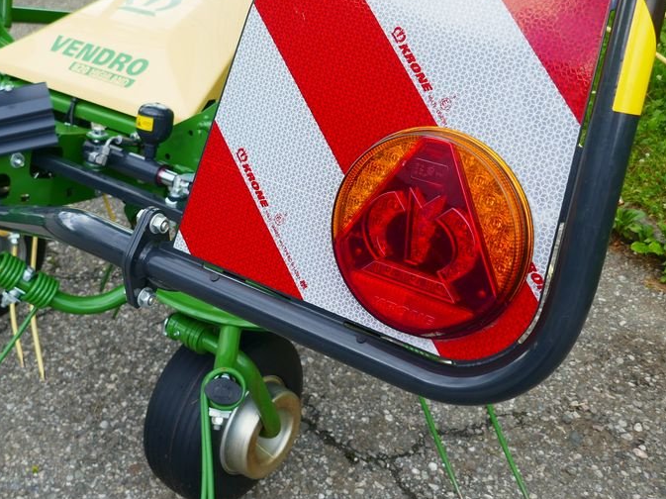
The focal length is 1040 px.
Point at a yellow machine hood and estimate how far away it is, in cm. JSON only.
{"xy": [149, 33], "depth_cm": 134.2}
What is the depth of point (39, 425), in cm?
124.8
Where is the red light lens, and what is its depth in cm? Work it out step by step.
Pixel: (432, 233)
Endpoints: (397, 134), (466, 333)
Span in pixels = sqrt((466 - 397)^2 + (333 - 134)^2) = 211 px
Actual span ≈ 14.5 cm
Depth = focal length * actual span / span in pixels = 1040 * 14.5 / 211 = 71.5 cm
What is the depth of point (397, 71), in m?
0.742
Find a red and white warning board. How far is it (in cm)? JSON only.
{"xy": [386, 81], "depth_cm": 74.7}
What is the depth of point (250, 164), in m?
0.817
